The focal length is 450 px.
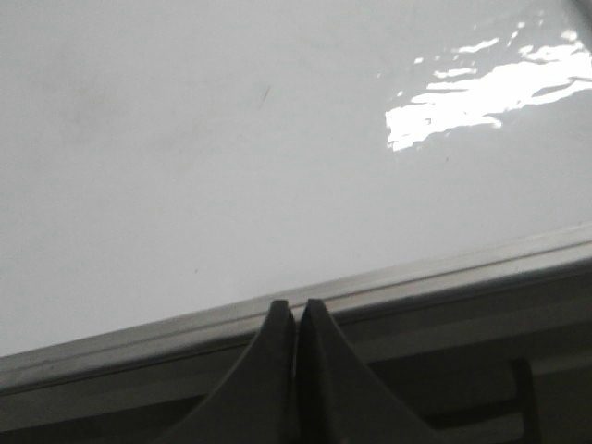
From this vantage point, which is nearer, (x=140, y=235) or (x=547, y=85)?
(x=547, y=85)

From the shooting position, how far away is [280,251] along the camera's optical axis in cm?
26.1

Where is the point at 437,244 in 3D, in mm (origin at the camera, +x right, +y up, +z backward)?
(74, -21, -239)

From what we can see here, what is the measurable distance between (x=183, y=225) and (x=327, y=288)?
0.099 metres

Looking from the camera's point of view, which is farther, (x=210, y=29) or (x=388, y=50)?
(x=210, y=29)

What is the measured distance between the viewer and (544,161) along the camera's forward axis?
23.5cm

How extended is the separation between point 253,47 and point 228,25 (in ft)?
0.089

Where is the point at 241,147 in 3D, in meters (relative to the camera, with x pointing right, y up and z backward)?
(-0.034, 0.035, -0.285)

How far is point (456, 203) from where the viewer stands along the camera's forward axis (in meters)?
0.241

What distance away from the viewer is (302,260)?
25.7 cm

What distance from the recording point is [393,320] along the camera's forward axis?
23.4 cm

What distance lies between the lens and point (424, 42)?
27.0cm

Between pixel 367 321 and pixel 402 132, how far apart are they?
10.6 centimetres

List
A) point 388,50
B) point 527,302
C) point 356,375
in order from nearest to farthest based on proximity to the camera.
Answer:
point 356,375 < point 527,302 < point 388,50

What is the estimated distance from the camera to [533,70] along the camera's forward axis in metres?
0.249

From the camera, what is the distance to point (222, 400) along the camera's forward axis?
0.071 meters

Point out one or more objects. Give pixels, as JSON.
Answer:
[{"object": "rail", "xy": [305, 296]}]

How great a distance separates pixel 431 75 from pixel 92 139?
226 millimetres
